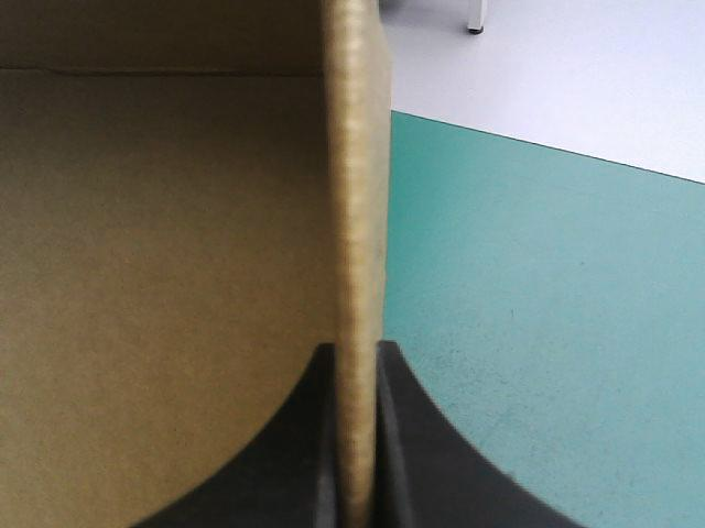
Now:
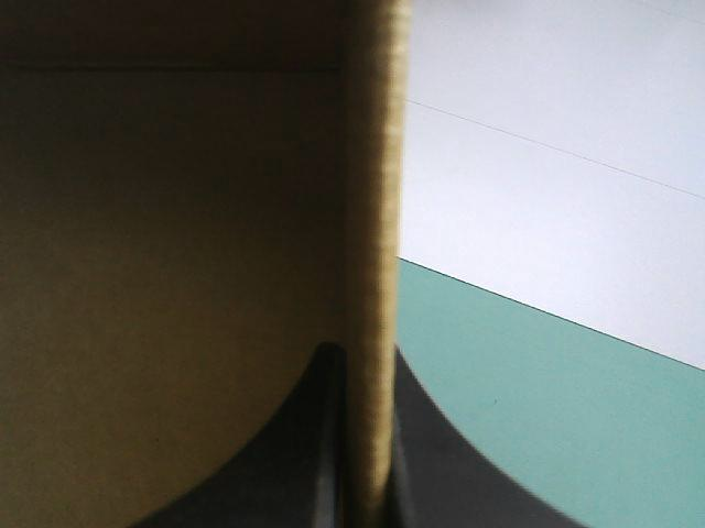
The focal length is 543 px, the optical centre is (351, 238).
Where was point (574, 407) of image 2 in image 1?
[661, 263]
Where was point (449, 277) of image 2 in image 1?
[529, 145]
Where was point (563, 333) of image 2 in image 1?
[660, 190]
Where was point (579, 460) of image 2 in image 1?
[660, 314]
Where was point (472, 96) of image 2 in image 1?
out of view
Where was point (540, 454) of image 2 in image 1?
[612, 309]
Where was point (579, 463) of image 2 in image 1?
[659, 317]
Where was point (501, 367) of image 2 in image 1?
[578, 228]
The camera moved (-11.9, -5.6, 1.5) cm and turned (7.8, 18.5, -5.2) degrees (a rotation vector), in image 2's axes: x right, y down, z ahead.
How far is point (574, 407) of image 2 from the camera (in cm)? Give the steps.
Same point in image 1: (661, 263)
Lens distortion: small
Without the rotation = (661, 263) rotated by (-7.8, -18.5, 5.2) degrees = (456, 349)
Shift in x = 456 - 574 = -118 px
Pixels from centre = 456 - 351 = 105 px
Depth = (focal length × move right - pixels from centre × move ahead) / shift = (543 × (-11.9) - 105 × 1.5) / (-118) = (-6461.7 - 157.5) / (-118) = -6619.2 / (-118) = 56.1 cm
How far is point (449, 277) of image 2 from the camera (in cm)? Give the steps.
Same point in image 1: (529, 145)
Lens distortion: small
Without the rotation = (529, 145) rotated by (-7.8, -18.5, 5.2) degrees = (351, 231)
Shift in x = 351 - 449 = -98 px
Pixels from centre = 351 - 351 = 0 px
Depth = (focal length × move right - pixels from centre × move ahead) / shift = (543 × (-11.9) - 0 × 1.5) / (-98) = (-6461.7 - 0) / (-98) = -6461.7 / (-98) = 65.9 cm
